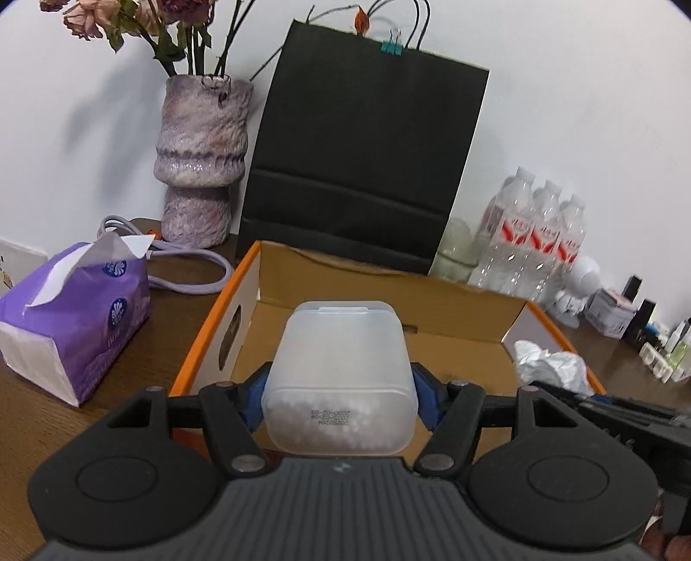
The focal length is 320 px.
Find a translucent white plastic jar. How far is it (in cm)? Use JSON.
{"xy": [339, 376], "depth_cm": 11.4}
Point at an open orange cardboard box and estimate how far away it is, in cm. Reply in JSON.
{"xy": [216, 319], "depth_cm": 19.7}
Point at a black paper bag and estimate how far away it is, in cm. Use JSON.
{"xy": [363, 160], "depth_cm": 36.1}
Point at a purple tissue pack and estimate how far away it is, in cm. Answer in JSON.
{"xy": [74, 311], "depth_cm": 16.2}
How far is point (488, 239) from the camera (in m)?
0.471
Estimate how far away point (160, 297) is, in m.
0.309
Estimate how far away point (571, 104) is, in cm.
38.6
